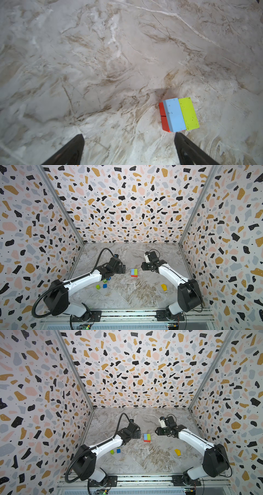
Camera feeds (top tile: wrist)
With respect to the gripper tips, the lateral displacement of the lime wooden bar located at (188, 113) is 4.9 inches to the right.
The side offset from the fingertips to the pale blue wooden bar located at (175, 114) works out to 3.8 inches to the right.
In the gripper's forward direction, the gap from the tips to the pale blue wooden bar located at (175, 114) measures 3.3 inches.
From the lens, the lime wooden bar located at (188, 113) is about 7.6 inches away.
